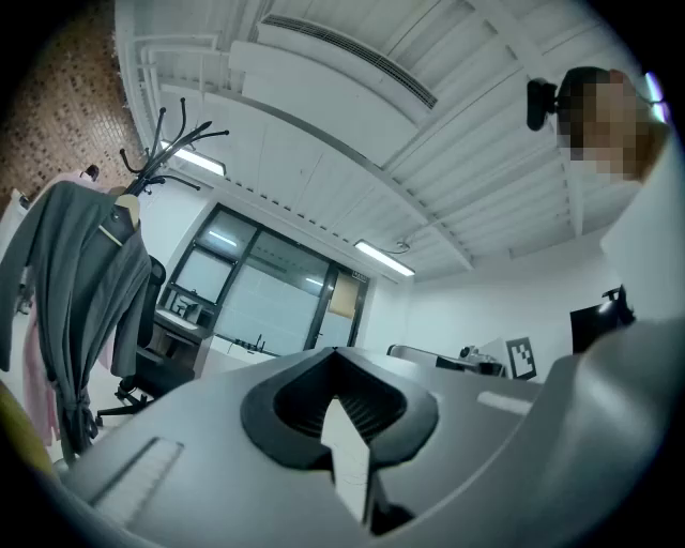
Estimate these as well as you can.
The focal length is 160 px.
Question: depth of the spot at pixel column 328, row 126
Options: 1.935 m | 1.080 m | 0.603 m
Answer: 1.080 m

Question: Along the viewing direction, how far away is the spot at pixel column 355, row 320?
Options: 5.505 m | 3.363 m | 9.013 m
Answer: 3.363 m

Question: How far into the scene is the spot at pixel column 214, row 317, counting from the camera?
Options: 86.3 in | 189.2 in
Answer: 86.3 in

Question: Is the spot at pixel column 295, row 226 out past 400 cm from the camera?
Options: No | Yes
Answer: No

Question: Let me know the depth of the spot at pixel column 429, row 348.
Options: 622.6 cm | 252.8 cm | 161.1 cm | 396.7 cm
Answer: 252.8 cm

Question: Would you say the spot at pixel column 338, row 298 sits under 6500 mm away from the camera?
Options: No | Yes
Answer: Yes

